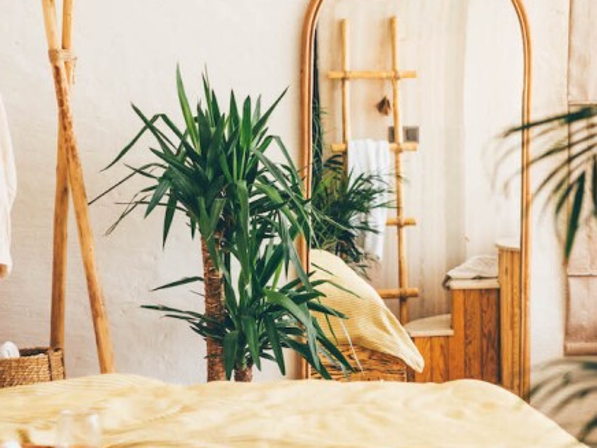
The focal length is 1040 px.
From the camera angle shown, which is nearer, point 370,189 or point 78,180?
point 78,180

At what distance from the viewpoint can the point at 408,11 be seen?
408 cm

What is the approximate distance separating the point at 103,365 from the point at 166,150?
0.74 m

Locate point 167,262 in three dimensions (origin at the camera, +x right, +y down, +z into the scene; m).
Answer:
(-0.50, 0.15, 4.02)

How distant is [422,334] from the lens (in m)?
4.12

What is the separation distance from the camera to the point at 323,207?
405cm

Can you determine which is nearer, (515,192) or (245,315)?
(245,315)

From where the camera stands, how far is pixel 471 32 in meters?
4.11

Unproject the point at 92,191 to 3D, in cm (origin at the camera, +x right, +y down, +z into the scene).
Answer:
(-79, -13, 398)

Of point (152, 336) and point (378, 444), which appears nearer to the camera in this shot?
point (378, 444)

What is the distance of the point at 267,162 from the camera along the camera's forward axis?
11.1 ft

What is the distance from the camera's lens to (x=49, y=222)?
399 cm

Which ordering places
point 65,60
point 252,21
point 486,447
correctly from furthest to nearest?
point 252,21
point 65,60
point 486,447

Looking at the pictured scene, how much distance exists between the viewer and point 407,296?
4105 millimetres

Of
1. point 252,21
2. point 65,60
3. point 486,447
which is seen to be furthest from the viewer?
point 252,21

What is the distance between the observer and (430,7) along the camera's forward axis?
4.09 m

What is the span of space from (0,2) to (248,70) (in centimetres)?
96

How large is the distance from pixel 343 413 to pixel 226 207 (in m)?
1.21

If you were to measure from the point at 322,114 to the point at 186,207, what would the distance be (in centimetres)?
80

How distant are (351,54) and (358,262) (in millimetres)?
808

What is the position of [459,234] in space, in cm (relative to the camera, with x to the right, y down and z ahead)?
(63, 4, 412)

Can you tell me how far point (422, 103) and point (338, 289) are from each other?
811 mm

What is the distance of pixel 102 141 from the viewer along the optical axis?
3975 millimetres
